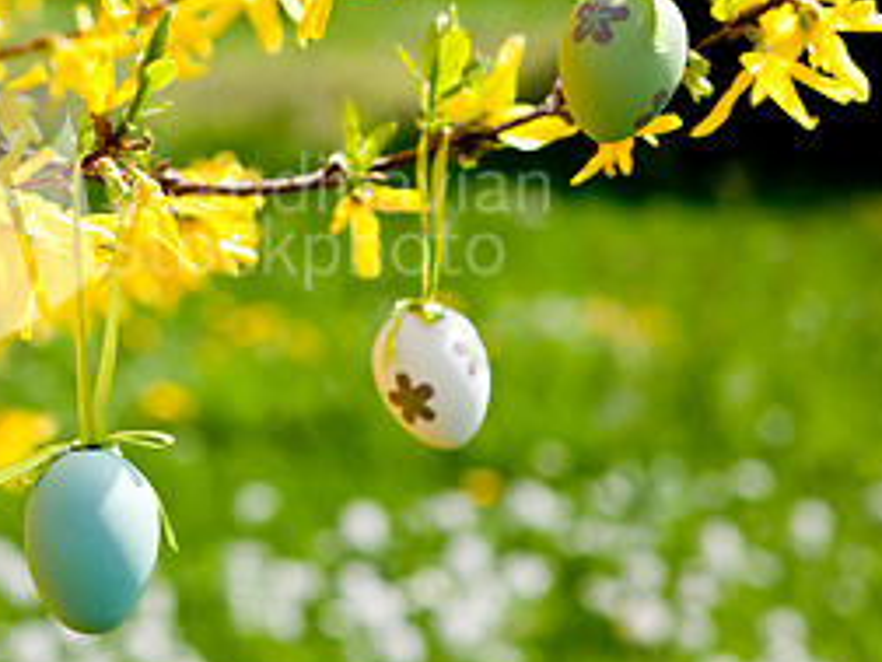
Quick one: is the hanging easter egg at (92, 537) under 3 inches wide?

yes

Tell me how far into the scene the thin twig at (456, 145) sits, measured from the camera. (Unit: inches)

about 30.9 inches

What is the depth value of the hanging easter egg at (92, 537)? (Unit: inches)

about 27.1 inches

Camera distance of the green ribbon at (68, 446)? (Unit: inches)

about 27.7 inches

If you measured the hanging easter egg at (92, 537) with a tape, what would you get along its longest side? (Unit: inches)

about 2.0 inches

